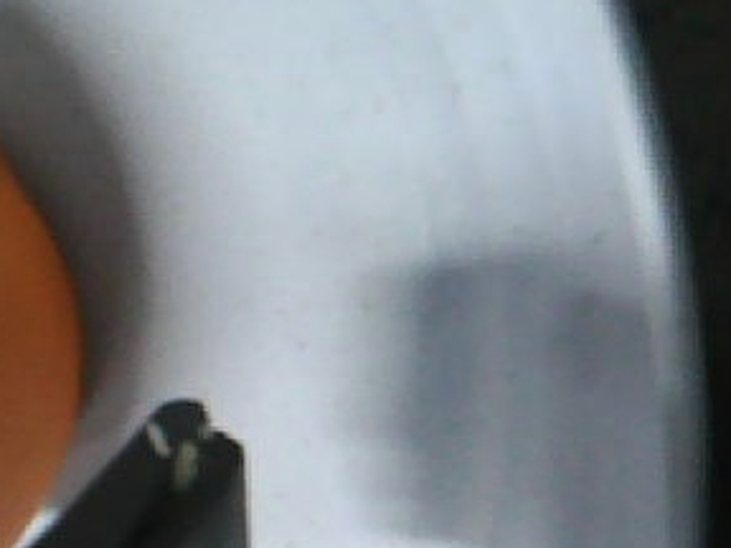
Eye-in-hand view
Q1. How far off is the spot at pixel 244,432 from whoever took this picture? (in cm) Return JSON.
A1. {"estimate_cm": 16.0}

Q2. How far off is the spot at pixel 186,333 from whoever took this picture? (in cm) Return JSON.
A2. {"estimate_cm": 16.3}

Q3. How far off is the spot at pixel 260,229 from whoever took this picture? (in cm) Return JSON.
A3. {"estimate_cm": 15.0}

Q4. How far off is the spot at pixel 422,39 from whoever took this picture? (in cm) Return JSON.
A4. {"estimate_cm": 12.6}

Q5. How far off is the spot at pixel 227,313 from whoever took this picture? (in cm) Return JSON.
A5. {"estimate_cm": 15.7}

Q6. How far off is the spot at pixel 336,229 from whoever took this picture? (in cm) Return JSON.
A6. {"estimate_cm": 14.3}

Q7. how far between the spot at pixel 227,313 and the spot at pixel 260,229
(in cm) Return JSON.
A7. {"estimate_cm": 1.3}

